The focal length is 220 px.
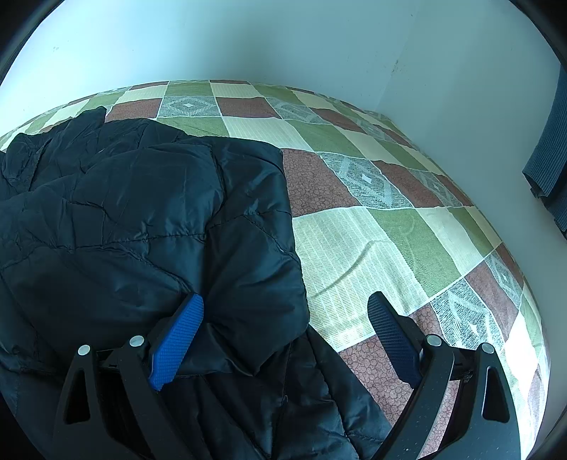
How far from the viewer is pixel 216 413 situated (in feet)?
0.223

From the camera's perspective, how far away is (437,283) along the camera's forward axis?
16.4cm

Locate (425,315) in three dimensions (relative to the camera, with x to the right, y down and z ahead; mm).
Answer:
(106, 61, 137)

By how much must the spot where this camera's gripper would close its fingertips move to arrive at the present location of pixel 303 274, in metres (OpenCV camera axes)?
(0.009, -0.012, 0.012)

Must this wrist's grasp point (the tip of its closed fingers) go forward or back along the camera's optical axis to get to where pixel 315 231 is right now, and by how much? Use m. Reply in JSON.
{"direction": "forward", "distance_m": 0.039}

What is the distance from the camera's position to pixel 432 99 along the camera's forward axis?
460 millimetres

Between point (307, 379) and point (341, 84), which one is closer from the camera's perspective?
point (307, 379)

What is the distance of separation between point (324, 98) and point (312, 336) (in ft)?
1.984

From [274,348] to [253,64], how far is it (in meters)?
0.610

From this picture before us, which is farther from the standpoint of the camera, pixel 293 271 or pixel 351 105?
pixel 351 105

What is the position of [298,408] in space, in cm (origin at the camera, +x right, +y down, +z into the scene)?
(0.4, 7.6, 7.4)

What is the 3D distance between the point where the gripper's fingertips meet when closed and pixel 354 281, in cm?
4.8

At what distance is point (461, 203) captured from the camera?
333 mm

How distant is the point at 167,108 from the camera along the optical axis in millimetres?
256

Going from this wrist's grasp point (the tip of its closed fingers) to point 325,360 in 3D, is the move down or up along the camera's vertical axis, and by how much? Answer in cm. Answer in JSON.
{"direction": "down", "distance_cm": 2.4}

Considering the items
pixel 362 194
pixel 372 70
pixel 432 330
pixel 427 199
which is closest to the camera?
pixel 432 330

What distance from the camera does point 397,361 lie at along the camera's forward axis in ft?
0.227

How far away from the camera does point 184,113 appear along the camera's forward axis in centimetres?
25.5

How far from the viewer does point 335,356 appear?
96 millimetres

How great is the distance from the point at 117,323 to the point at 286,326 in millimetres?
83

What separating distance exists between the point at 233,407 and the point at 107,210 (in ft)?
0.416

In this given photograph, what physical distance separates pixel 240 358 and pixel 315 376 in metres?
0.036

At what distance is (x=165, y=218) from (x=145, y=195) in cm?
2.2

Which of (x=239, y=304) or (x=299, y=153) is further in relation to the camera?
(x=299, y=153)

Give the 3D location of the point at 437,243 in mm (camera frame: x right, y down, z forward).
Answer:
(169, 8, 206)

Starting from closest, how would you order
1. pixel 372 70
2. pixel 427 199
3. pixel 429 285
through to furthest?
pixel 429 285, pixel 427 199, pixel 372 70

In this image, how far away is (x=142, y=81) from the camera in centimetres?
34.1
